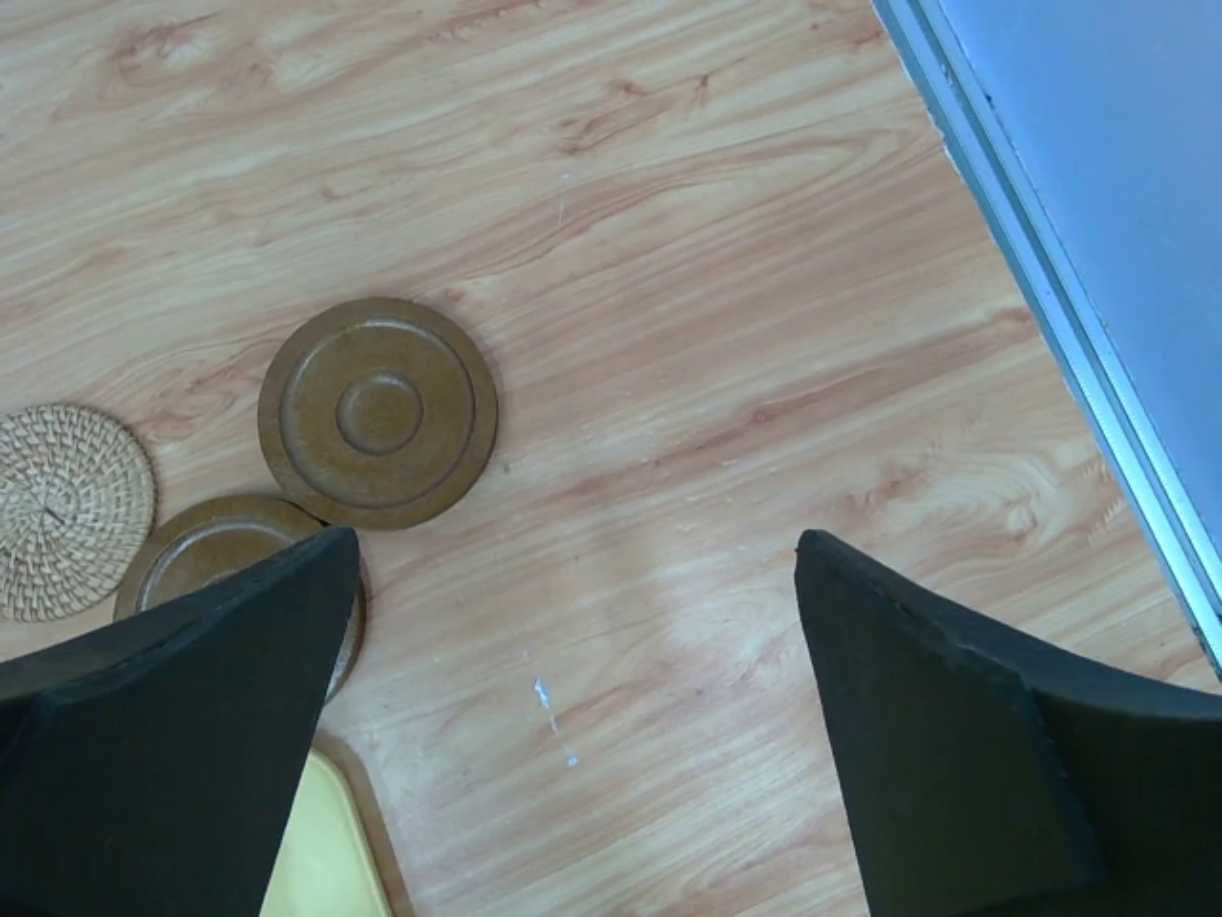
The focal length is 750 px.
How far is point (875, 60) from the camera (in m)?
0.38
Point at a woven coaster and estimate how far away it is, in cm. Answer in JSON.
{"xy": [79, 488], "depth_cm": 34.0}
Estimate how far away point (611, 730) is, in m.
0.33
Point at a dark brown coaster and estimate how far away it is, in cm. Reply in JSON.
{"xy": [379, 390], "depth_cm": 34.6}
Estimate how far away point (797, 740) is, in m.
0.33
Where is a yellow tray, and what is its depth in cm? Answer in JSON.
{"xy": [325, 877], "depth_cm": 31.9}
